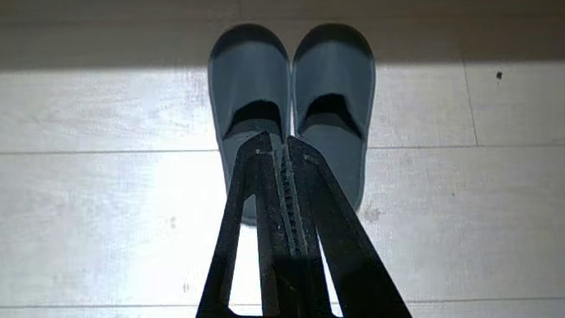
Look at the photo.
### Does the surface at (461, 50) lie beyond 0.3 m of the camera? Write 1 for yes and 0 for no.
1

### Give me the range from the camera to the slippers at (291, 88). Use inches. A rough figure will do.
28

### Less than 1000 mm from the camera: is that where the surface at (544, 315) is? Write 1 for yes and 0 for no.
1

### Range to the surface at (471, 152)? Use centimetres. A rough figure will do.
71

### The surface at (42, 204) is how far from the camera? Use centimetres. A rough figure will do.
65

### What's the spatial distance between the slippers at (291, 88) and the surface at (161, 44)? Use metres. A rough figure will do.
0.19

